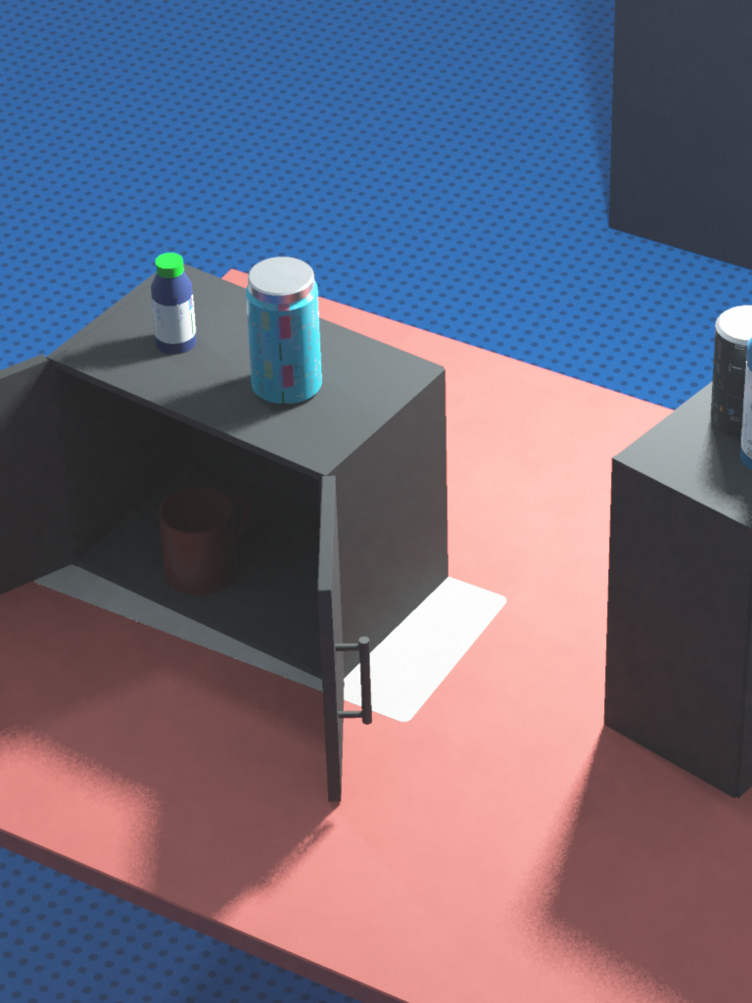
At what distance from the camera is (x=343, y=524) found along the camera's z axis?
10.575 ft

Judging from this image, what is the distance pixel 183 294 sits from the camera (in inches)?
129.28

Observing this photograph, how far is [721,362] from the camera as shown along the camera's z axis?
302.8 centimetres

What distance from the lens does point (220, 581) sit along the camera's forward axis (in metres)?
3.45

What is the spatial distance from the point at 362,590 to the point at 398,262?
6.185ft

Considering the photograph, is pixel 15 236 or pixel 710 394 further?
pixel 15 236

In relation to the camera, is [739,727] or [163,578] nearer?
[739,727]

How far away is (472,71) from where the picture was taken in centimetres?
561.1

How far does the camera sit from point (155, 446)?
356.6 centimetres

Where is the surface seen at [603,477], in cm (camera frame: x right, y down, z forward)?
(27.6, -2.9, 362.2)

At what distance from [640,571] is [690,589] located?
2.58 inches

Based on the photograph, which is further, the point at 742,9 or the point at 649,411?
the point at 742,9

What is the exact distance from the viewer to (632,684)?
3216 millimetres

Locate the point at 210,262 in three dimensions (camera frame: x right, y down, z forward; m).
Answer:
(-0.286, -0.411, 5.145)

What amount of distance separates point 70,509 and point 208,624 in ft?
0.70

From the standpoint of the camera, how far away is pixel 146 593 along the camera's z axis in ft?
11.37

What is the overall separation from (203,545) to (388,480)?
261mm
